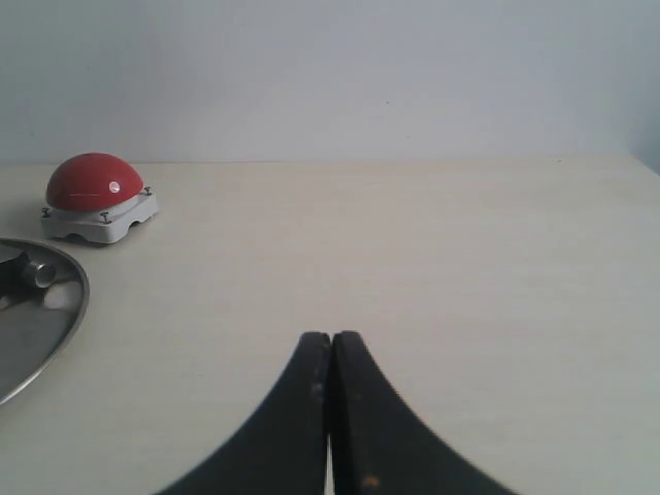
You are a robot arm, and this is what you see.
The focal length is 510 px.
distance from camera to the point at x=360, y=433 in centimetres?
7.6
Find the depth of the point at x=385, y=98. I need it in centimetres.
63.5
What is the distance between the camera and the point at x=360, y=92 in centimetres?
63.2
